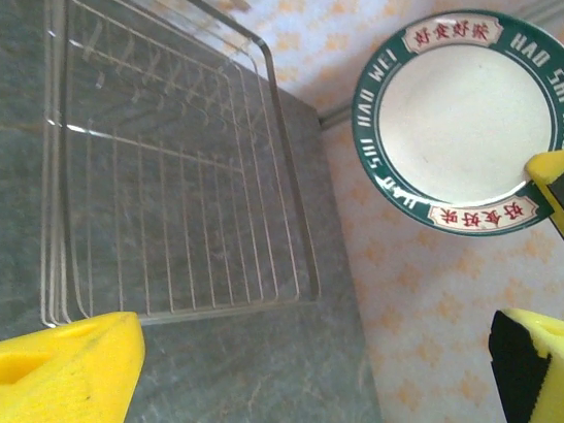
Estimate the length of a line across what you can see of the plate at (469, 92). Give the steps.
Actual size ≈ 17.6 cm
Edges: (408, 213), (534, 26)
Size in pixels = sqrt((534 - 408)^2 + (213 - 26)^2) = 225 px
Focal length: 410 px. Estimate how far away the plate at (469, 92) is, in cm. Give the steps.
Distance = focal length * actual size / size in pixels = 410 * 17.6 / 225 = 32.1 cm
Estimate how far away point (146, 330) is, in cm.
43.0
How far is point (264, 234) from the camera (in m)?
0.646
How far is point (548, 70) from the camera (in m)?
0.310
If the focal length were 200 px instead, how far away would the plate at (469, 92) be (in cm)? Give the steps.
Distance = focal length * actual size / size in pixels = 200 * 17.6 / 225 = 15.6 cm
